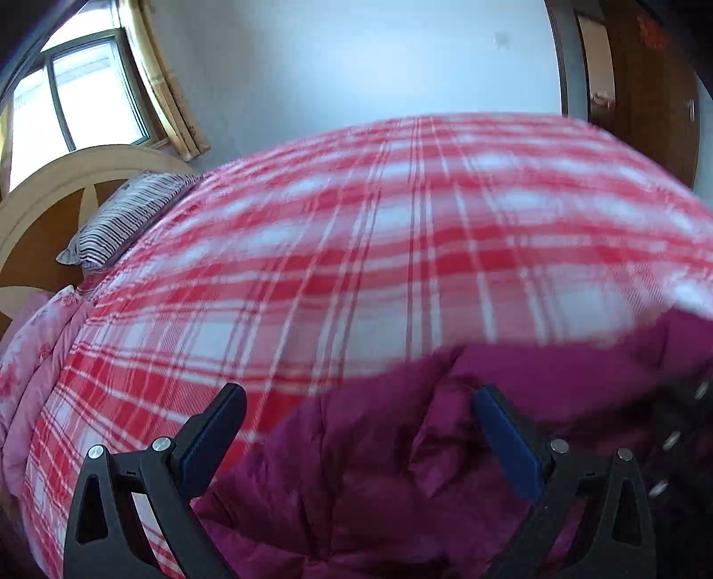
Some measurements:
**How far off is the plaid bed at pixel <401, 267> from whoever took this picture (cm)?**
23.5 cm

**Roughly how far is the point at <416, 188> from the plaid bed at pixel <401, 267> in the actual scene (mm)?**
171 mm

